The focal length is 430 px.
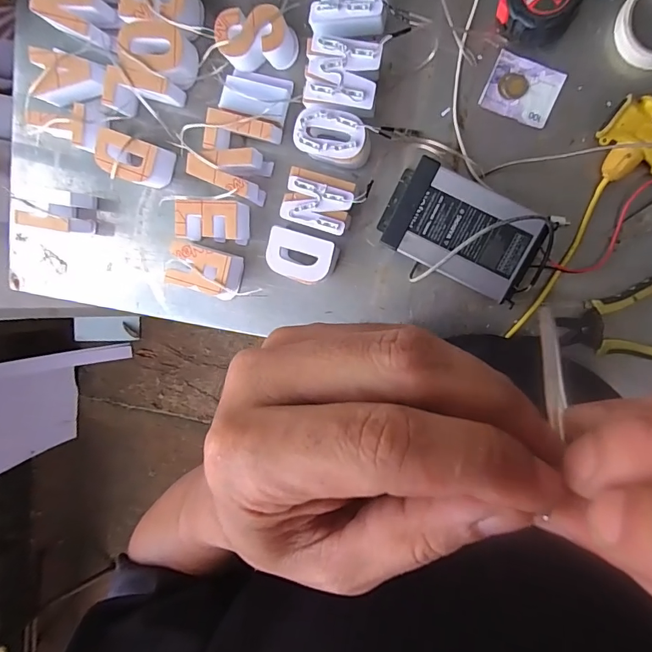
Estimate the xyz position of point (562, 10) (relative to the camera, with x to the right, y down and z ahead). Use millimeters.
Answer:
(268, -357, 472)

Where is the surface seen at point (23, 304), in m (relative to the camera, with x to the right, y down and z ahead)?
(-0.900, -0.064, 1.368)

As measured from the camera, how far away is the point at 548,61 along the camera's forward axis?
0.50 m

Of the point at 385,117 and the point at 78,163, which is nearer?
the point at 385,117

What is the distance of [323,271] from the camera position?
549 millimetres

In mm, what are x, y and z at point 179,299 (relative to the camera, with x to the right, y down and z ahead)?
(-211, -39, 650)

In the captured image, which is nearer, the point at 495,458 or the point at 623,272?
the point at 495,458

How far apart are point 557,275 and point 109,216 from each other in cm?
62.4

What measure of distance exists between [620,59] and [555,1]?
0.11 m

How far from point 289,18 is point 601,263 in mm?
493

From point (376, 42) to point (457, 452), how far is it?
537 mm

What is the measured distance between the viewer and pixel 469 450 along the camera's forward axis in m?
0.09

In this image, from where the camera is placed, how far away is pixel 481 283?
1.650 feet

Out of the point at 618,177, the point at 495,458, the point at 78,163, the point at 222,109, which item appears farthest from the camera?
the point at 78,163

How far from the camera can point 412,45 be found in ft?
1.72

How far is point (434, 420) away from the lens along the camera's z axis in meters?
0.10

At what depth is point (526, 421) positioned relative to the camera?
0.10 m

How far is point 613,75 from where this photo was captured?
1.630ft

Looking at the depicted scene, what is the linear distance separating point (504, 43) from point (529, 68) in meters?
0.04

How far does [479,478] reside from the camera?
93 mm

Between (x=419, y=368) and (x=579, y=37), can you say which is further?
(x=579, y=37)

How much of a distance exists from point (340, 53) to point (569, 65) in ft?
0.89

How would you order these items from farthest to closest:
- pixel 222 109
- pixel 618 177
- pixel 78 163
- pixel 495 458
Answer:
pixel 78 163 > pixel 222 109 > pixel 618 177 > pixel 495 458
